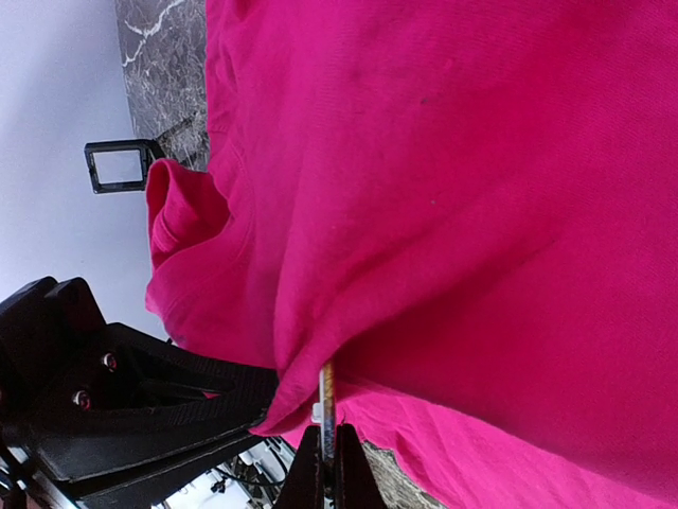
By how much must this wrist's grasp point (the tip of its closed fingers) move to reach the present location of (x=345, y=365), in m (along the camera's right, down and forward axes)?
(0.004, -0.022, 0.001)

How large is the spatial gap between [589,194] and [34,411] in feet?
0.514

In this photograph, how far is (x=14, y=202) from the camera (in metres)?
0.374

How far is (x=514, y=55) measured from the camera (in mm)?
63

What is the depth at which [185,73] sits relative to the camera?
8.75 inches

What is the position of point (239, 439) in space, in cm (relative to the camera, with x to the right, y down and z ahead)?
(-2.5, 5.2, 9.1)

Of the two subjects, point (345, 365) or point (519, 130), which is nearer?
point (519, 130)

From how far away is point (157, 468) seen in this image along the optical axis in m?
0.084

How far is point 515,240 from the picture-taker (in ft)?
0.259

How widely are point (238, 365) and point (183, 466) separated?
3.6 cm

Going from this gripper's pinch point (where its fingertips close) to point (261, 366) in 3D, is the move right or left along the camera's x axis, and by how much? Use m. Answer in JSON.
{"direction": "left", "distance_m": 0.022}

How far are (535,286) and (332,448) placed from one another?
0.064 m

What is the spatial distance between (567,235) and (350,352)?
2.50 inches

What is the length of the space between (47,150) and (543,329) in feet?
1.810

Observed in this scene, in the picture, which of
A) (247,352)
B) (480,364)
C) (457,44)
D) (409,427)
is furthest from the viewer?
(409,427)

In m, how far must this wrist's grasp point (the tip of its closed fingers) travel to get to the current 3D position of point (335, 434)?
0.013

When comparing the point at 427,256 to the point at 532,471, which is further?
the point at 532,471

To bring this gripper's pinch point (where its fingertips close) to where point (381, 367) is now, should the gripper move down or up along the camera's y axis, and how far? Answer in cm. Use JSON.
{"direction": "up", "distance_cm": 2.2}

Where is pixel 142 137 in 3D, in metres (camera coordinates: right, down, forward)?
(-0.225, -0.142, 0.383)

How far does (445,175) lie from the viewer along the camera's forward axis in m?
0.078

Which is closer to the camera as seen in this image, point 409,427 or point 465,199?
point 465,199

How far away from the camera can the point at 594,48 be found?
0.055 meters

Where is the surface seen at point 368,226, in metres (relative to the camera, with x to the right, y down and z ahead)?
(0.009, -0.007, 0.083)

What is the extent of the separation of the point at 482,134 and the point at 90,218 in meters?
0.556

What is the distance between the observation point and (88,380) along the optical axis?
3.66 inches

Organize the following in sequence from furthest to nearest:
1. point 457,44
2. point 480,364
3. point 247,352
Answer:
point 247,352
point 480,364
point 457,44

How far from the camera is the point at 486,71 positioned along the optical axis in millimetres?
67
